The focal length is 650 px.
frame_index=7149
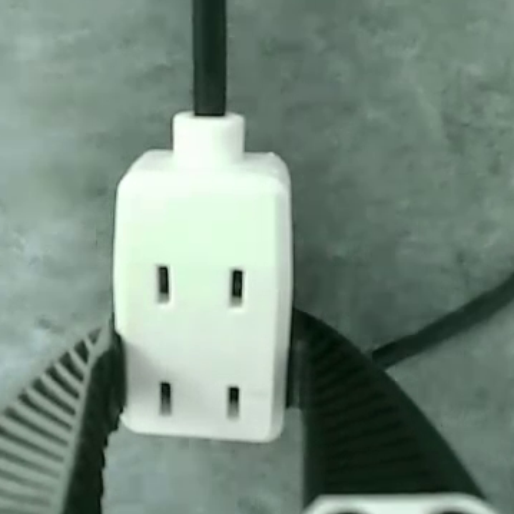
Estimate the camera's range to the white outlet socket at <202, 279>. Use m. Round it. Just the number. 0.11
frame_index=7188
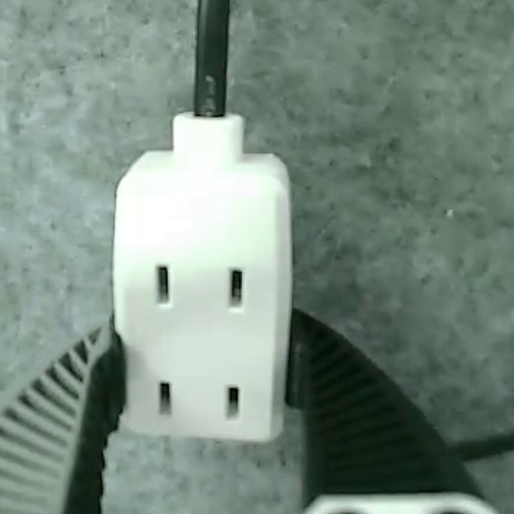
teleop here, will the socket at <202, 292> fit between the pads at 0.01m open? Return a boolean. False
